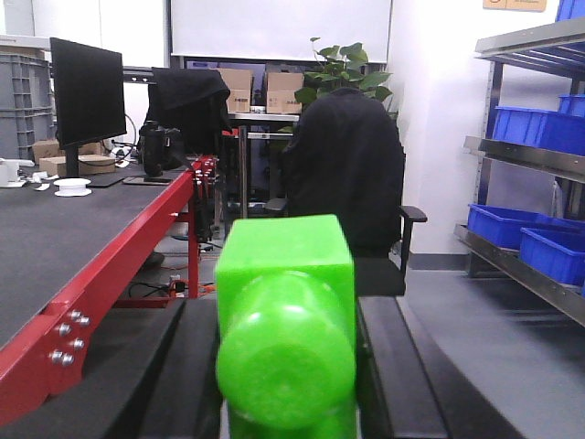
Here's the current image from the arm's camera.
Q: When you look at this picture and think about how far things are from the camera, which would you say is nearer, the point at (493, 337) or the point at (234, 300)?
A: the point at (234, 300)
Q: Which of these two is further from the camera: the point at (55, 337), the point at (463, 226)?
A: the point at (463, 226)
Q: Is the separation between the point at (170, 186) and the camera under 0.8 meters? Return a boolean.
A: false
